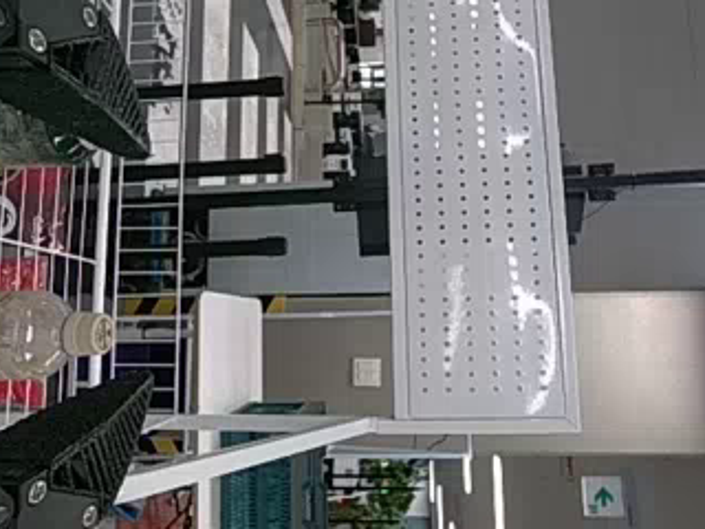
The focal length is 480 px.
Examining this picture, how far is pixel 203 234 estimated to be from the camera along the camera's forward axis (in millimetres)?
2310

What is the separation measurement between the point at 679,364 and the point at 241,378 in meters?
1.818

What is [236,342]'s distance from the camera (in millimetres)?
1464

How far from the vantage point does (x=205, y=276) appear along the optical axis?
2.263 m

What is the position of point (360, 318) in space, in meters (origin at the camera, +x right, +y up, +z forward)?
(0.031, -0.241, 2.147)

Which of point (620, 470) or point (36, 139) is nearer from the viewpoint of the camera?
point (36, 139)

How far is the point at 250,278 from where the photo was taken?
224.5 centimetres

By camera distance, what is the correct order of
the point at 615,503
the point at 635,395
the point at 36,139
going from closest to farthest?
the point at 36,139, the point at 635,395, the point at 615,503

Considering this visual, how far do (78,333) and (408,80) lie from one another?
0.438 metres

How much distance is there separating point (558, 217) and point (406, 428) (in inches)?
10.96

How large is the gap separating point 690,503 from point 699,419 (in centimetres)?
60.2

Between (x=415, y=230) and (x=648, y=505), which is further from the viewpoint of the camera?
(x=648, y=505)

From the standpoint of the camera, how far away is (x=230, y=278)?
2257mm

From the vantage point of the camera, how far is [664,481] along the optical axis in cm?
235.1

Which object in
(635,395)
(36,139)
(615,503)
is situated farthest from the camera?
(615,503)

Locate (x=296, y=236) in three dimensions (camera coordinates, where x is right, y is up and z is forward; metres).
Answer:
(-0.266, 0.129, 2.242)

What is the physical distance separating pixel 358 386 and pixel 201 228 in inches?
41.86

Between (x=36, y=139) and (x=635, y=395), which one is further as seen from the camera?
(x=635, y=395)

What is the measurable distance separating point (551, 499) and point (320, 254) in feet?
5.865

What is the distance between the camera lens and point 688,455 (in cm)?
204.3

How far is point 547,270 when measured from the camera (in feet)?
1.698

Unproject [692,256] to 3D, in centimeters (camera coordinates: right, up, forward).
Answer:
(159.5, 3.6, 228.6)

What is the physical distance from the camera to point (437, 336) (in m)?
0.512
